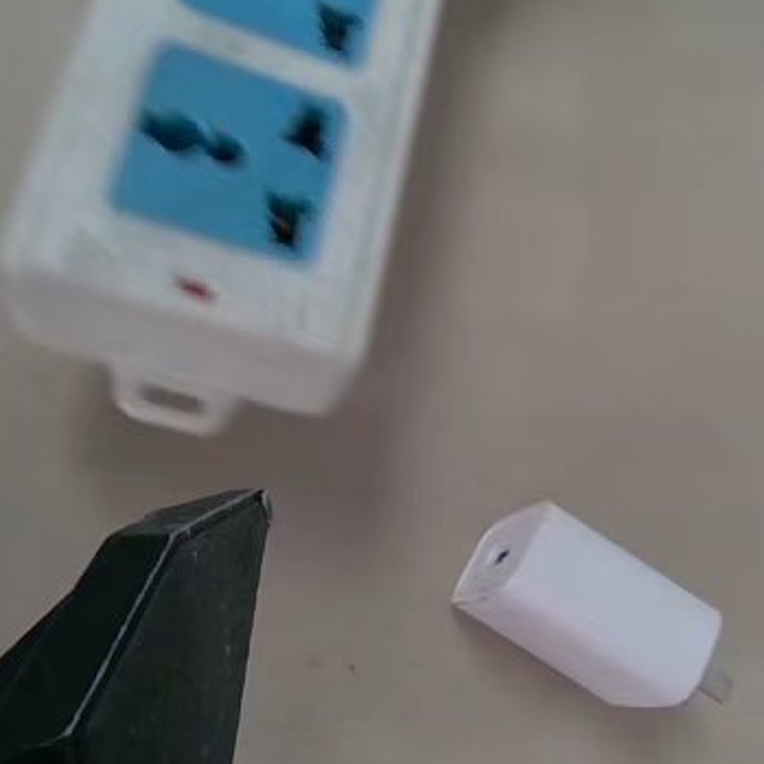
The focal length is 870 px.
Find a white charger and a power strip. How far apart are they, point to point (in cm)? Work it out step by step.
White charger: pixel (572, 598), depth ≈ 18.5 cm
Power strip: pixel (202, 217), depth ≈ 15.1 cm
Gap across the image ≈ 10.1 cm
Depth gap = 18.5 - 15.1 = 3.4 cm
Distance = √(gap across the image² + depth gap²) = √(10.1² + 3.4²) = 10.7 cm
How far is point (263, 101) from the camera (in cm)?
16.0
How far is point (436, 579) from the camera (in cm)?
19.3
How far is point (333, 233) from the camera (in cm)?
16.0
